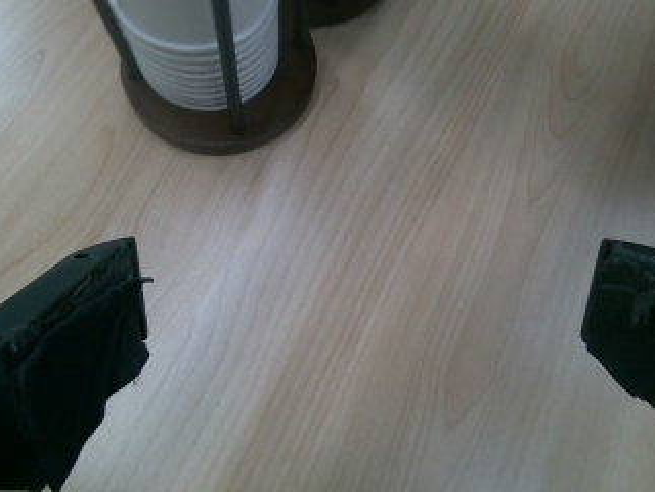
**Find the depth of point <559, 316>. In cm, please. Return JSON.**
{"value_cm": 22.6}

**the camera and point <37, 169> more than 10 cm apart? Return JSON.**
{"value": true}

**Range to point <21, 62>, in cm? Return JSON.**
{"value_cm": 24.4}

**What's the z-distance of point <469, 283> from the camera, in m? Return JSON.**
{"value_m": 0.227}

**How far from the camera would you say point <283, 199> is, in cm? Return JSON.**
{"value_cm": 23.2}

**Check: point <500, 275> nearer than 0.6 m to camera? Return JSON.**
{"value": true}

